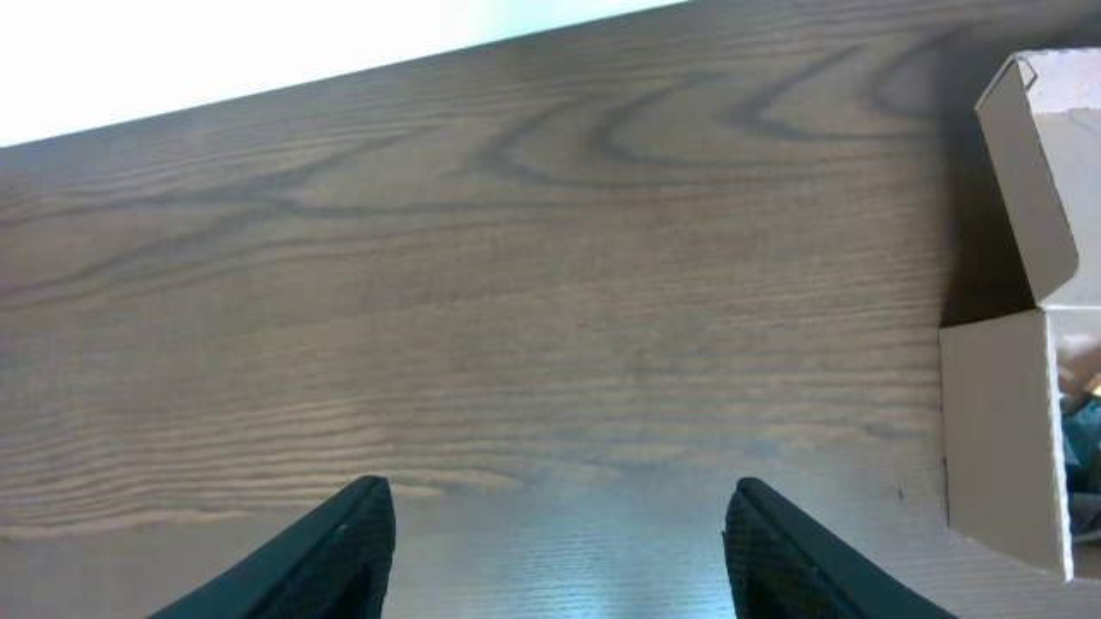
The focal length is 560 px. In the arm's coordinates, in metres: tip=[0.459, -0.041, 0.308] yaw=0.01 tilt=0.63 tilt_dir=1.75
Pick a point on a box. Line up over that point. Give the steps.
Box: at (1007, 353)
Going straight down, the gripper lands at: (607, 428)
Gap right in the image ≈ 0.225 m
Gap up in the image ≈ 0.047 m
Image right, in the arm's axes = (cos(yaw), sin(yaw)) = (cos(0.01), sin(0.01)) = (1.000, 0.010)
Image up, in the arm's axes = (-sin(yaw), cos(yaw)) = (-0.010, 1.000)
Move = gap right × image right + gap up × image up = 0.225 × (1.000, 0.010) + 0.047 × (-0.010, 1.000) = (0.225, 0.049) m
Goal = tip + move = (0.459, -0.041) + (0.225, 0.049) = (0.684, 0.008) m
Length of the move = √(0.225² + 0.049²) = 0.230 m
Lined up before moving (within 0.02 m)? 0.230 ≥ 0.02, so no
